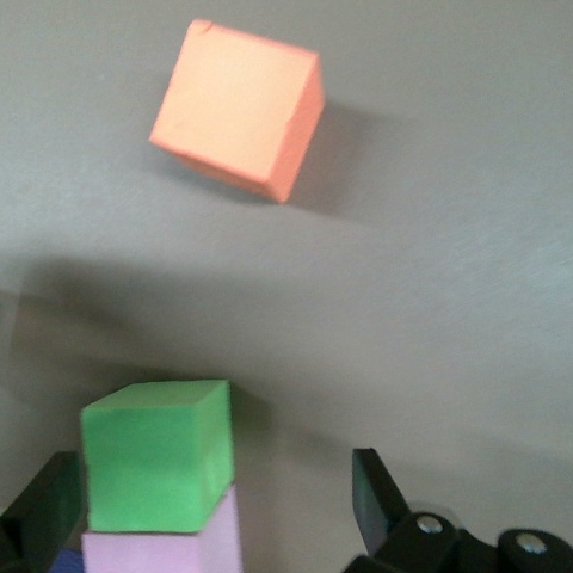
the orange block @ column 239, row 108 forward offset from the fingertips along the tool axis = 5.6 centimeters
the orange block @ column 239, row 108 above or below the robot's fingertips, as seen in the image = above
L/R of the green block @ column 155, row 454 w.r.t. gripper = left
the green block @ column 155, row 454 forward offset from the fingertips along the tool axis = 4.1 centimeters
